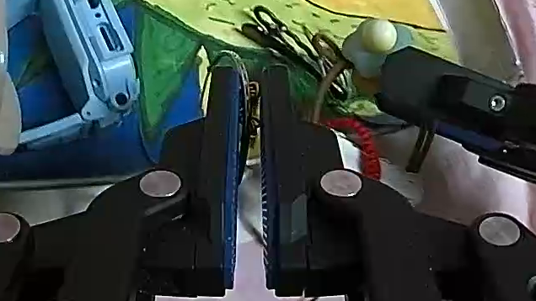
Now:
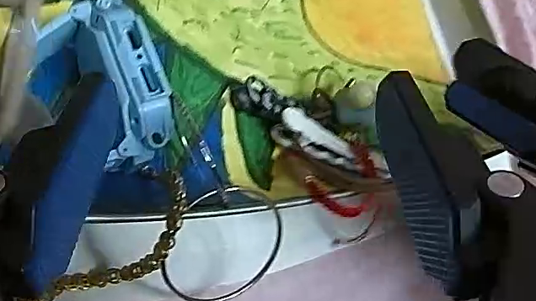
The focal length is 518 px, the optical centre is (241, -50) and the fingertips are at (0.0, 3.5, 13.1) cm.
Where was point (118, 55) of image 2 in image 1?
[75, 15]
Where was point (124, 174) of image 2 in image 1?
[88, 139]
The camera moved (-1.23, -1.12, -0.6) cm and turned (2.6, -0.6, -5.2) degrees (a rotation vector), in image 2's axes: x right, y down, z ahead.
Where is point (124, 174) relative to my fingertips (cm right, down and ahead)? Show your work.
In image 1: (88, 139)
Lens distortion: noticeable, but triangulation still works here
With the camera's turn undone = (88, 139) rotated by (-2.6, 0.6, 5.2) degrees = (74, 151)
Parallax in x = 74 - 124 = -50 px
Pixels from centre = 74 - 241 = -167 px
Depth = (focal length * move right - pixels from centre * move ahead) / parallax = (518 * (-1.23) - (-167) * (-0.6)) / (-50) = (-637.14 - 100.2) / (-50) = -737.34 / (-50) = 14.7 cm
Right of the camera: about -3.6 cm
Down from the camera: about 7.0 cm
From the fingertips = (right, down, depth) - fingertips = (-3.6, 7.0, 14.7) - (0.0, 3.5, 13.1) = (-3.6, 3.5, 1.6) cm
If I closed now, would that point be between the fingertips? no
